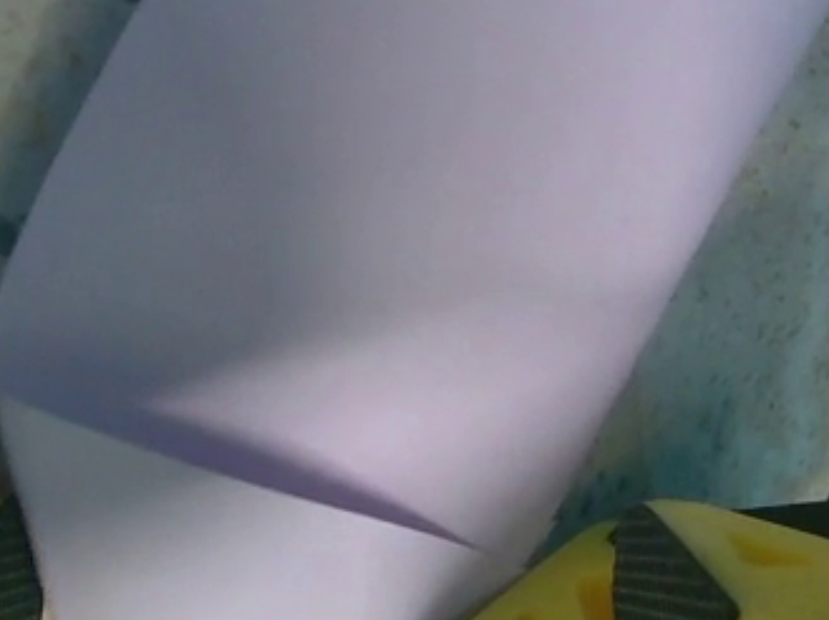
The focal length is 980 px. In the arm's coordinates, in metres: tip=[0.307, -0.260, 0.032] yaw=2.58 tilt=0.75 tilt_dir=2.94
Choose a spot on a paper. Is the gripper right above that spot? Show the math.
Paper: at (459, 49)
Going straight down, the gripper lands at: (221, 477)
Offset right in the picture ≈ 0.034 m
Offset up in the picture ≈ 0.044 m
Picture right, in the arm's axes = (cos(yaw), sin(yaw)) = (cos(2.58), sin(2.58)) = (-0.846, 0.533)
Picture up, in the arm's axes = (-sin(yaw), cos(yaw)) = (-0.533, -0.846)
Move = offset right × picture right + offset up × picture up = 0.034 × (-0.846, 0.533) + 0.044 × (-0.533, -0.846) = (-0.052, -0.019) m
New position = tip + move = (0.307, -0.260) + (-0.052, -0.019) = (0.255, -0.279) m
Length of the move = √((-0.052)² + (-0.019)²) = 0.055 m
Lined up (within 0.02 m)? 0.055 ≥ 0.02, so no
